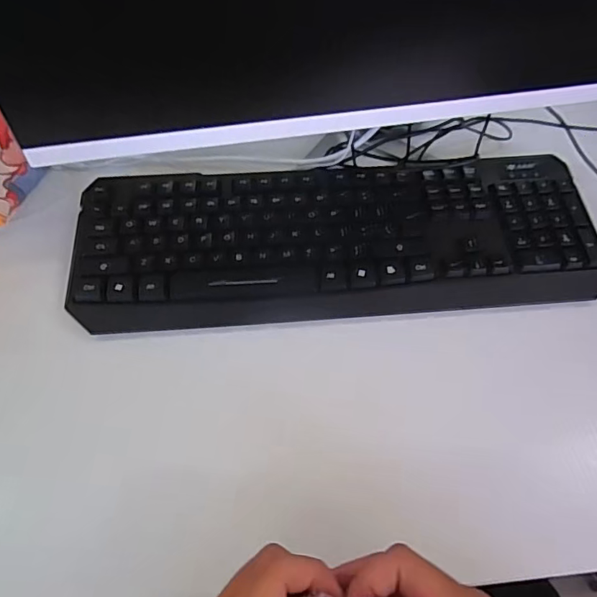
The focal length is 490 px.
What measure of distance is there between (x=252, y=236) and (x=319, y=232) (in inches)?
2.18

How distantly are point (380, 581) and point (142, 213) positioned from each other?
0.33 m

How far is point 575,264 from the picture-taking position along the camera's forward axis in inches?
15.62

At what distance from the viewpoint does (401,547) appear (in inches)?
9.19

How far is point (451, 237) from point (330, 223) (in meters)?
0.10

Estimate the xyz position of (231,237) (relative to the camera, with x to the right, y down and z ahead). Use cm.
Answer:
(-5.5, -5.1, 40.8)

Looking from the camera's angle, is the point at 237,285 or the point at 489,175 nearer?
the point at 237,285

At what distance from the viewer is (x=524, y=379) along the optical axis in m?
0.43

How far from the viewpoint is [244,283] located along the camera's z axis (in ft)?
1.28

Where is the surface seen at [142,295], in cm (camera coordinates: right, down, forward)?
(-12.0, -0.2, 38.0)

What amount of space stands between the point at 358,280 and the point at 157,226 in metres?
0.17

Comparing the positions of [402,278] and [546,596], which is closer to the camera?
[402,278]

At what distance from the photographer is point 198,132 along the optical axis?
1.195ft

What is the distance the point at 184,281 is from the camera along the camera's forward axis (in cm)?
38.6

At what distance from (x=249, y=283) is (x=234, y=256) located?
0.03 metres

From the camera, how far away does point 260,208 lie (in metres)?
0.42

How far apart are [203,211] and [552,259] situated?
29.1 cm

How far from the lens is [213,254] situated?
1.311ft

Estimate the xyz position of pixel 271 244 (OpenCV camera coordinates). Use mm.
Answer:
(-22, -44, 404)

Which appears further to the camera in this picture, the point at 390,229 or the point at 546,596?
the point at 546,596

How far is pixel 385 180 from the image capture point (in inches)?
17.28
